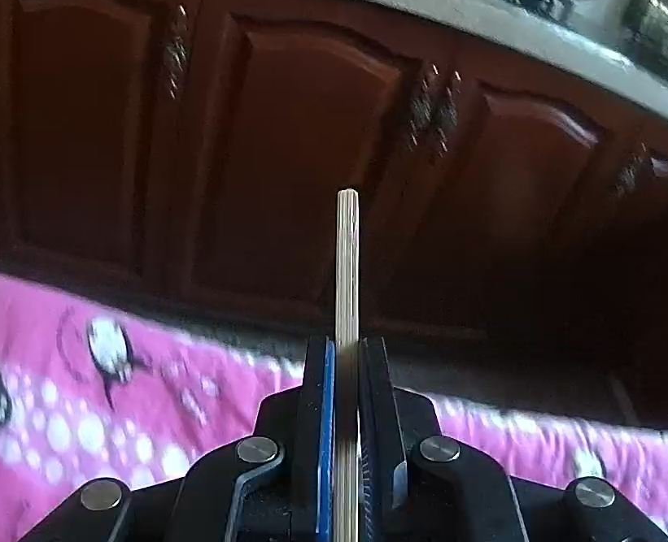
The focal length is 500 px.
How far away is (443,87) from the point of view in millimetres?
739

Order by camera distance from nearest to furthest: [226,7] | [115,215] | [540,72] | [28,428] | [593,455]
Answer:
[28,428] → [593,455] → [226,7] → [540,72] → [115,215]

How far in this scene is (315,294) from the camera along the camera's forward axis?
1.019m

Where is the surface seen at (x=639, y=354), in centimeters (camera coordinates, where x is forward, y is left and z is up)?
(115.9, -81.6, -23.9)

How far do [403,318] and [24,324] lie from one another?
85.1 cm

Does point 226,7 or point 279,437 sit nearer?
point 279,437

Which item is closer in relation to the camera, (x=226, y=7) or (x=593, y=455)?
(x=593, y=455)

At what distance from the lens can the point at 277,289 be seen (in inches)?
39.71

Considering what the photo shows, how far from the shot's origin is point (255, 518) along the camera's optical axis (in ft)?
0.231

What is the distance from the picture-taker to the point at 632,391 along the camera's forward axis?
45.81 inches

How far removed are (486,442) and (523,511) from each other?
0.302 meters

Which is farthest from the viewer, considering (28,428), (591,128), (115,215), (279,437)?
(115,215)

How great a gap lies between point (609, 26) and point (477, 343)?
0.977 m

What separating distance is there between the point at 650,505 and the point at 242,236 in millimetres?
779

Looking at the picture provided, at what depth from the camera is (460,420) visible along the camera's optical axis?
0.353 metres

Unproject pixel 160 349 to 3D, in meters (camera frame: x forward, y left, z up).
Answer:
(0.332, 0.120, -0.056)

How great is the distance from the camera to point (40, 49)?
658mm

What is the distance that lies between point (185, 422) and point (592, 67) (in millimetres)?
777

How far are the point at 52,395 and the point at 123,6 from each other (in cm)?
60.2

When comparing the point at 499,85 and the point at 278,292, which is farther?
the point at 278,292

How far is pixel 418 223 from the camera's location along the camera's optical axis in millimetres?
911

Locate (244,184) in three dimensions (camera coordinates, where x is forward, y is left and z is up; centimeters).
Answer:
(84.9, 15.5, 14.8)

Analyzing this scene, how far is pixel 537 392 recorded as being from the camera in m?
1.188
